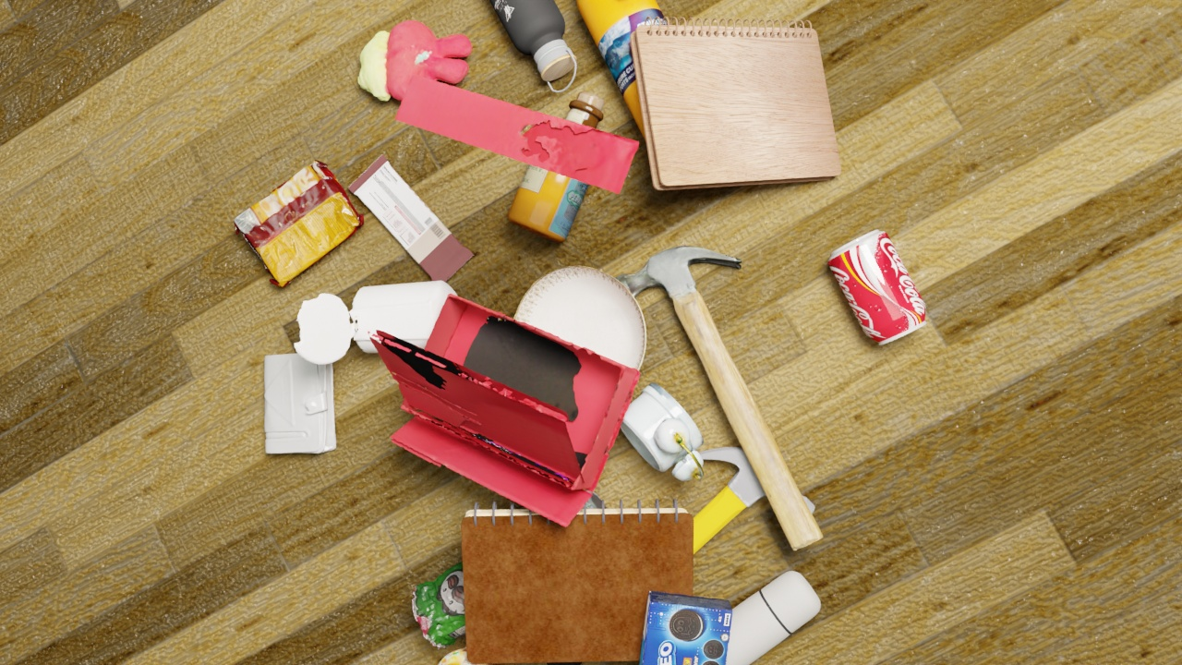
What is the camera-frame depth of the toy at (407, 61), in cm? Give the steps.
Edge pixels: (357, 77), (471, 44)
Physical size across the view ≈ 13.1 cm
Apparent size = √((471 - 357)² + (77 - 44)²) = 119 px
Focal length ≈ 850 px
Distance = focal length × physical size / apparent size = 850 × 13.1 / 119 = 93.6 cm
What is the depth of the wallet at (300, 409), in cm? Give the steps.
Edge pixels: (296, 353), (296, 453)
Physical size across the view ≈ 11.2 cm
Apparent size = 453 - 353 = 100 px
Distance = focal length × physical size / apparent size = 850 × 11.2 / 100 = 95.2 cm
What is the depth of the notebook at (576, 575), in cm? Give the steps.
Edge pixels: (464, 585), (693, 585)
Physical size across the view ≈ 22.7 cm
Apparent size = 693 - 464 = 229 px
Distance = focal length × physical size / apparent size = 850 × 22.7 / 229 = 84.3 cm
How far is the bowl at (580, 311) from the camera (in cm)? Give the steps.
Edge pixels: (522, 297), (646, 349)
Physical size across the view ≈ 14.0 cm
Apparent size = √((646 - 522)² + (349 - 297)²) = 134 px
Distance = focal length × physical size / apparent size = 850 × 14.0 / 134 = 88.8 cm
